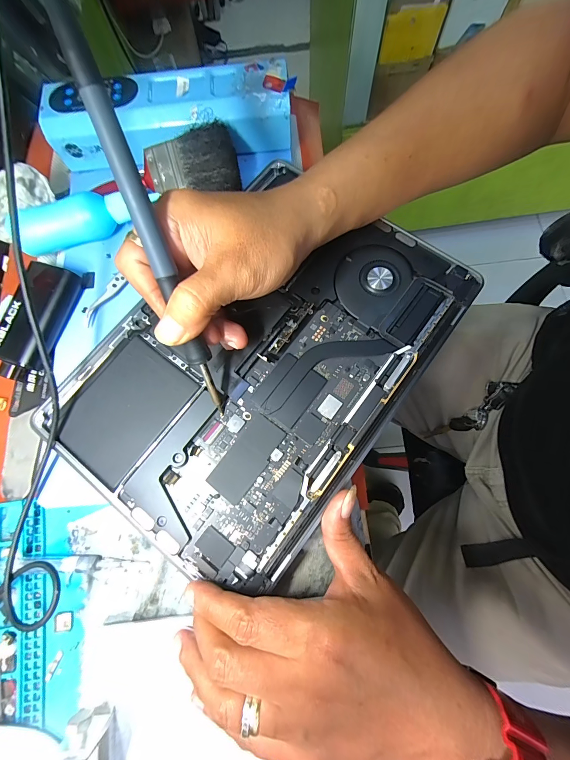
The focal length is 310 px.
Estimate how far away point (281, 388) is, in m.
0.225
